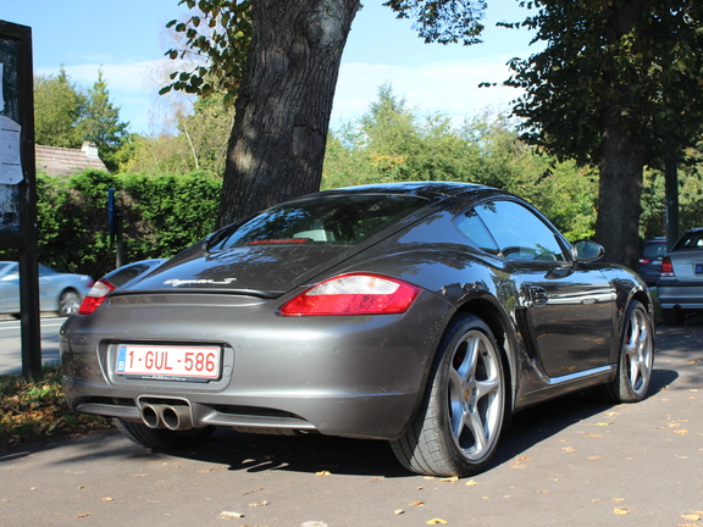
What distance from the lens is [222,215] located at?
7448mm

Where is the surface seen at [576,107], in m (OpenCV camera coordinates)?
(4.50, -3.11, 17.55)

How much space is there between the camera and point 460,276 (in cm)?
411

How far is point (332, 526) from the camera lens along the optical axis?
334 cm

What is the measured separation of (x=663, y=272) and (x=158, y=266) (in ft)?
31.3

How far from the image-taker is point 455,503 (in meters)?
3.62

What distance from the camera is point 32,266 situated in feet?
21.9

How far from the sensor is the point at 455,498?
3.70m

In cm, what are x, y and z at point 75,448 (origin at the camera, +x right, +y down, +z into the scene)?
(-155, 104, 495)

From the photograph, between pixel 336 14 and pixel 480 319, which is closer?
pixel 480 319

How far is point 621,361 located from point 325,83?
3.33 meters

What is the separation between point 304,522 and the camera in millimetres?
3381

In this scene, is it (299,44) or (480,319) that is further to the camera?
(299,44)

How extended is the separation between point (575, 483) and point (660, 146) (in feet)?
46.8

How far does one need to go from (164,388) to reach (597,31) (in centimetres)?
1490

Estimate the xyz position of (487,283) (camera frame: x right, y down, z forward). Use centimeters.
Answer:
(67, 10, 431)

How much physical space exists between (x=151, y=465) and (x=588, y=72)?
1383 cm

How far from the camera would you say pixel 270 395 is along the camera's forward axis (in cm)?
359

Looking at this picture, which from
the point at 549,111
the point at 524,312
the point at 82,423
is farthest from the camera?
the point at 549,111

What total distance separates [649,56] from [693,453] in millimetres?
12284

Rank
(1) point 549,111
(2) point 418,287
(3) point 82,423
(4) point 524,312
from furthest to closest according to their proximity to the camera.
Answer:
(1) point 549,111
(3) point 82,423
(4) point 524,312
(2) point 418,287

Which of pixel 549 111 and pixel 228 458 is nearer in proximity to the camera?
pixel 228 458

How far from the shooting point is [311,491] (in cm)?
387
